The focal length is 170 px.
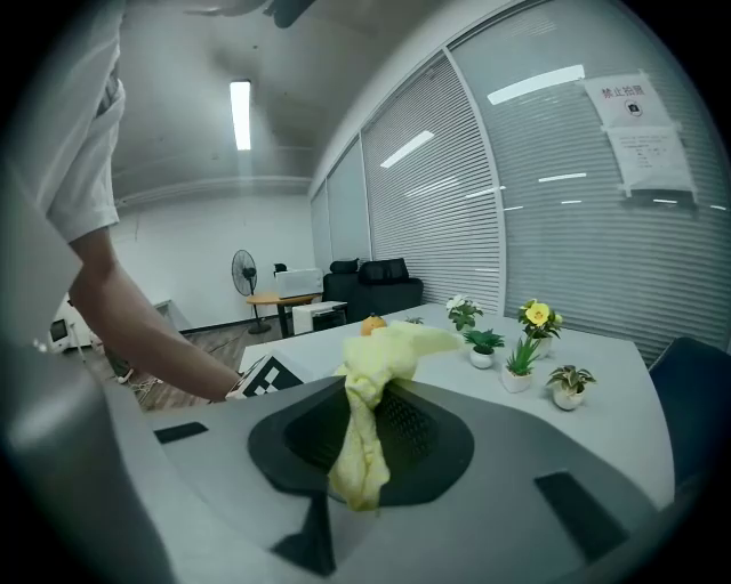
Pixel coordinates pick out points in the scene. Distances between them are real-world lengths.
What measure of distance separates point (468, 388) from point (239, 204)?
401.0 cm

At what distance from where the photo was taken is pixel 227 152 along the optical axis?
1870 millimetres

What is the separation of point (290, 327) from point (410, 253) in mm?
1639

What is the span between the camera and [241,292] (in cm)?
260.7

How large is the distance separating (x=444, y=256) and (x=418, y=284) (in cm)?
23.6

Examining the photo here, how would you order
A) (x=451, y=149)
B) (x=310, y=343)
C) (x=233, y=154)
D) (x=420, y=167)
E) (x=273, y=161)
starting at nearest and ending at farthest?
(x=310, y=343)
(x=451, y=149)
(x=420, y=167)
(x=233, y=154)
(x=273, y=161)

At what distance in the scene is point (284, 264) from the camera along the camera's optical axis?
3204 millimetres

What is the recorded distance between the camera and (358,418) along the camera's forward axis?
9.4cm

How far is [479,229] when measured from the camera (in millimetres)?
735

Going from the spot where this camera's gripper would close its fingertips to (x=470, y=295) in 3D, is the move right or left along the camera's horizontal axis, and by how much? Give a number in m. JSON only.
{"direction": "right", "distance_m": 0.572}

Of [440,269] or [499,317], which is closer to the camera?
[499,317]

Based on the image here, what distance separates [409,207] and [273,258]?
2.867 metres

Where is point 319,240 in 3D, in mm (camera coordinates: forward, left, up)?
(2990, 801, 908)

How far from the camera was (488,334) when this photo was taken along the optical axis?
378 millimetres

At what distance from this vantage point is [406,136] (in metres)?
0.992

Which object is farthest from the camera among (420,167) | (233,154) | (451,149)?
(233,154)

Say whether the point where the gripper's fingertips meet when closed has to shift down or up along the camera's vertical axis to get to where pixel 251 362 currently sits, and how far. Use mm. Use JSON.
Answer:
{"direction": "down", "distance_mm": 177}

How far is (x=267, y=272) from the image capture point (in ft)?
10.053

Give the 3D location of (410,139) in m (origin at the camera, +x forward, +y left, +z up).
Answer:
(0.968, -0.332, 1.068)

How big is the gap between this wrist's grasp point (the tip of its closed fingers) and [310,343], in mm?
552

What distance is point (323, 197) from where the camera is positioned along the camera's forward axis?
2603mm

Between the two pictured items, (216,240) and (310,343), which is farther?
(216,240)

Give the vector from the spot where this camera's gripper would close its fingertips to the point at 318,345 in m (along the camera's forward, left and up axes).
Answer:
(0.481, 0.155, -0.143)

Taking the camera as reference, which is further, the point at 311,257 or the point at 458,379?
the point at 311,257

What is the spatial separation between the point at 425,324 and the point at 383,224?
99.8 cm

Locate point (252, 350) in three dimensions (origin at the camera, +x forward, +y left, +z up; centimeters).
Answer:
(55.2, 40.7, -22.3)

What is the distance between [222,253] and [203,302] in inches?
38.60
